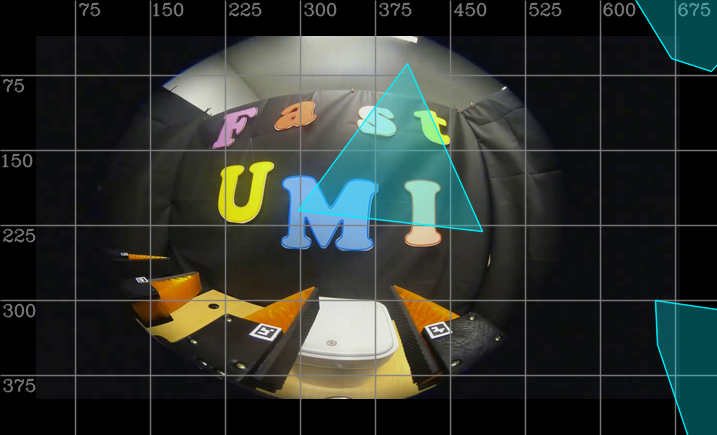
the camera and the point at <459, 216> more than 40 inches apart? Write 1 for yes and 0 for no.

0

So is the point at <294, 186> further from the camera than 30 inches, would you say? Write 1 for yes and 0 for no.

0

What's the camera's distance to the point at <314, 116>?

22.0 inches

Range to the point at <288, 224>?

21.2 inches

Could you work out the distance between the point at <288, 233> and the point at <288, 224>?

1.4 inches

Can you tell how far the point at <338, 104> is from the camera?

22.6 inches

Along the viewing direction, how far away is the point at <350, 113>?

22.7 inches

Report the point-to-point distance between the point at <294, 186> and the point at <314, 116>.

15.4 inches

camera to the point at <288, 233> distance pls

21.1 inches

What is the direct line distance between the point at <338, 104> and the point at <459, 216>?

32.0 inches

